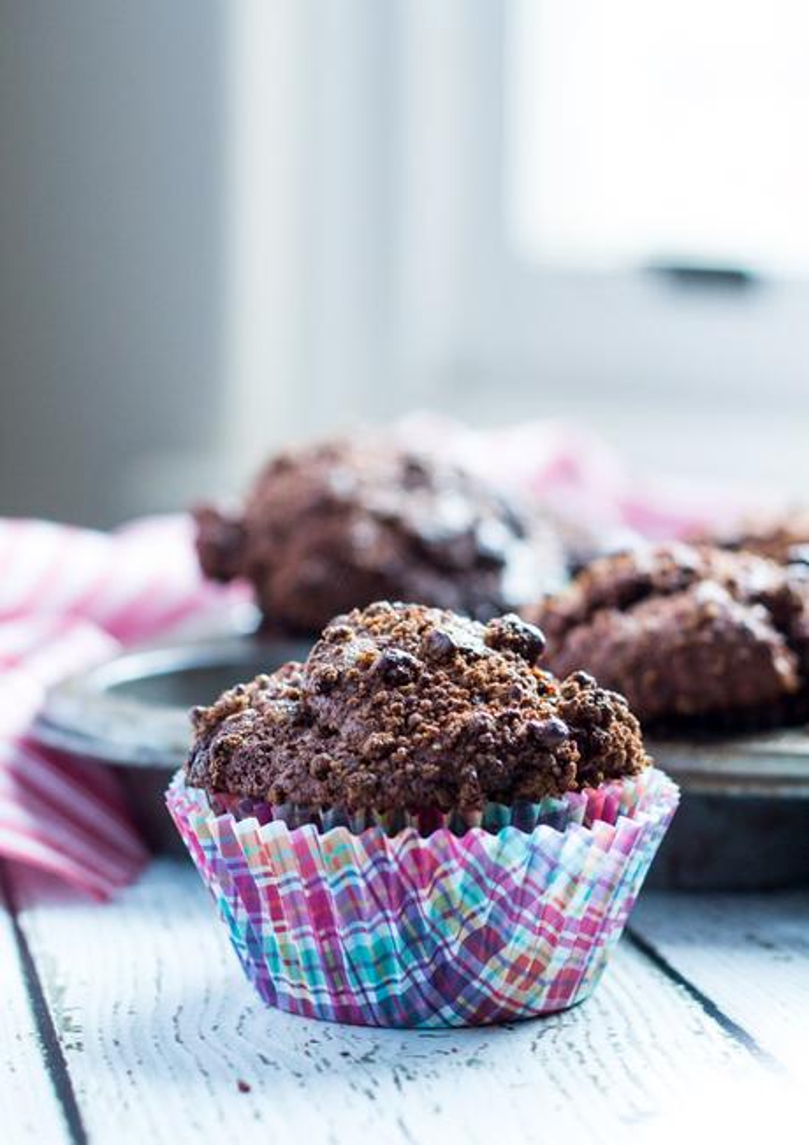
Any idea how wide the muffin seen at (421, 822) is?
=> Roughly 6.9 cm.
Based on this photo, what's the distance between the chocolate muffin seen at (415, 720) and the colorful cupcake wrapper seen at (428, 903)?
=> Roughly 2.6 cm.
